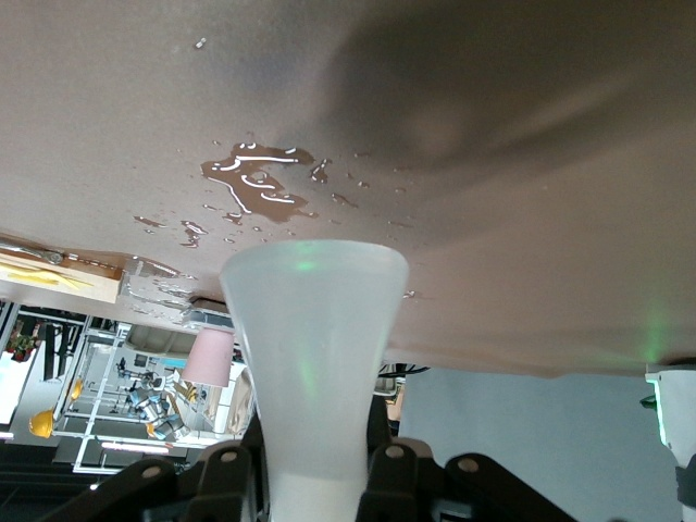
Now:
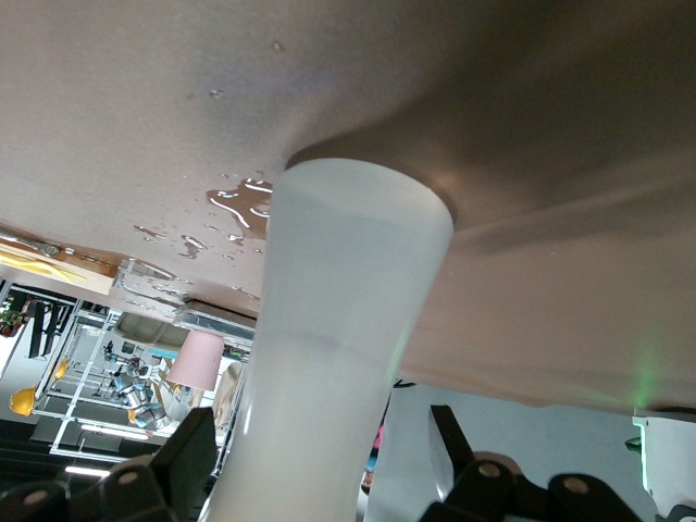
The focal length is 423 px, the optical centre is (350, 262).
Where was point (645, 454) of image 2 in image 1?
[661, 408]
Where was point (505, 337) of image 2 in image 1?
[509, 297]
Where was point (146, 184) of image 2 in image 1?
[141, 164]
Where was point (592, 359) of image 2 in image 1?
[597, 311]
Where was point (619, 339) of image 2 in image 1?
[621, 283]
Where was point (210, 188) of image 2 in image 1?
[204, 160]
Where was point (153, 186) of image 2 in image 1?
[149, 166]
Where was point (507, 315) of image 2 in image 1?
[508, 270]
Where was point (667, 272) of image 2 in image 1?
[657, 193]
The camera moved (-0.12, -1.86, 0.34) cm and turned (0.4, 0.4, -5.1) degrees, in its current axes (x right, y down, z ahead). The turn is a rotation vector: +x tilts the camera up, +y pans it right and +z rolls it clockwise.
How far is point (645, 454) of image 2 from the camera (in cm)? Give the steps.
Match in image 1: (661, 408)
Lens distortion: small
Corrected for the turn = (661, 408) rotated by (-0.4, -0.4, 5.1) degrees = (643, 437)
Parallax in y = 437 - 454 = -17 px
Pixels from centre = 437 - 262 = 175 px
Depth = (focal length * move down - pixels from centre * move ahead) / parallax = (423 * (-1.86) - 175 * 0.34) / (-17) = (-786.78 - 59.5) / (-17) = -846.28 / (-17) = 49.8 cm
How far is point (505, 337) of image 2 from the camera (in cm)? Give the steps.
Match in image 1: (509, 297)
Lens distortion: small
Corrected for the turn = (509, 297) rotated by (-0.4, -0.4, 5.1) degrees = (502, 314)
Parallax in y = 314 - 337 = -23 px
Pixels from centre = 314 - 262 = 52 px
Depth = (focal length * move down - pixels from centre * move ahead) / parallax = (423 * (-1.86) - 52 * 0.34) / (-23) = (-786.78 - 17.68) / (-23) = -804.46 / (-23) = 35.0 cm
